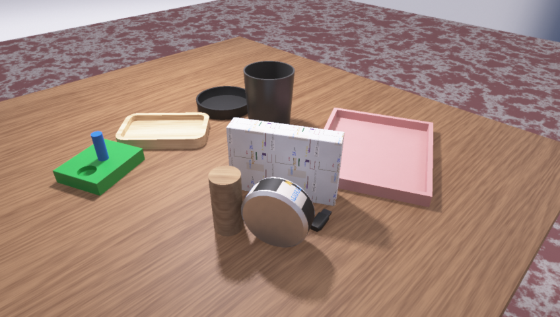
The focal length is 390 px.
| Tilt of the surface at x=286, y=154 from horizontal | 90 degrees |
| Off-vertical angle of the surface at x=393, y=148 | 90 degrees |
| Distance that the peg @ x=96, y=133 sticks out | 4.4 centimeters |
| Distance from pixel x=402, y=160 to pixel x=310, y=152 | 20.7 centimeters |
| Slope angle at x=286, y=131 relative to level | 1 degree |
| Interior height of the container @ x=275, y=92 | 10.6 centimeters |
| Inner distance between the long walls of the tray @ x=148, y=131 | 7.9 centimeters |
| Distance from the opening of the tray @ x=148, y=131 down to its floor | 1.1 centimeters |
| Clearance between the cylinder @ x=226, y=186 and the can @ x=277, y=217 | 0.5 centimeters |
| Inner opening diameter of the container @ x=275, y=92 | 8.4 centimeters |
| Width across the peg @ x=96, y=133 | 1.6 centimeters |
